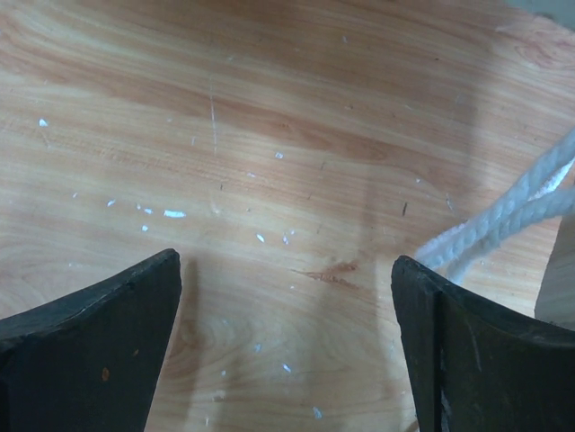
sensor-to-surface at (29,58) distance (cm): 17.8
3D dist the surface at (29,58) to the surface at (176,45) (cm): 6.6
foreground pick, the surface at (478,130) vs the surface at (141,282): surface at (141,282)
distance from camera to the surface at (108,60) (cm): 18.3
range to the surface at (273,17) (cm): 20.3
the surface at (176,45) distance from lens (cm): 19.0
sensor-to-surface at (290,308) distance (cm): 16.2
